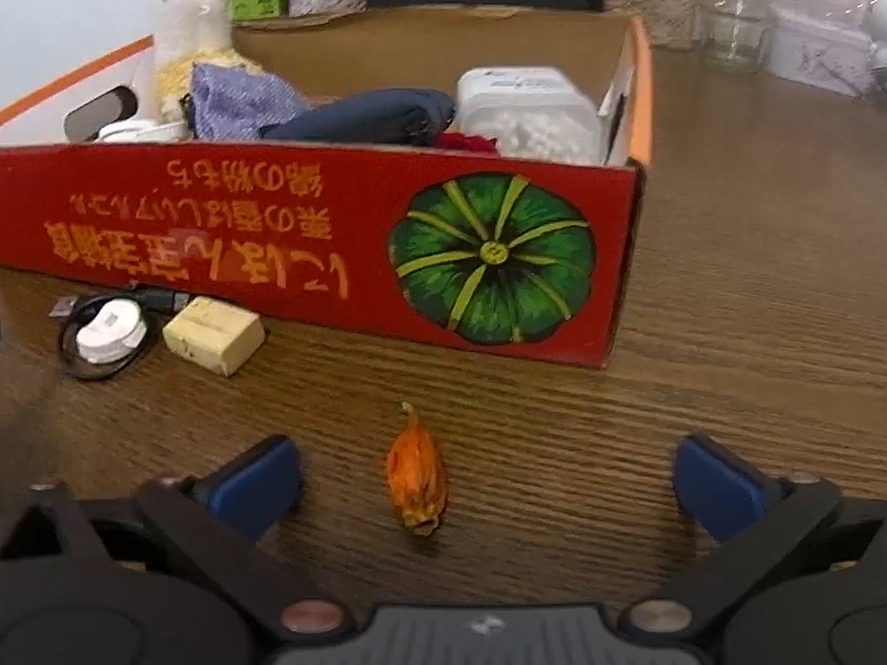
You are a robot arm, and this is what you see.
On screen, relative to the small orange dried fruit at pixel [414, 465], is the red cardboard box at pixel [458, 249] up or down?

up

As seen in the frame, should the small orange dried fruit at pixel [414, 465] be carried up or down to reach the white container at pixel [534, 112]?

up

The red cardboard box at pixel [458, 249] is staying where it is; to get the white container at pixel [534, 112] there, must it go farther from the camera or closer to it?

closer

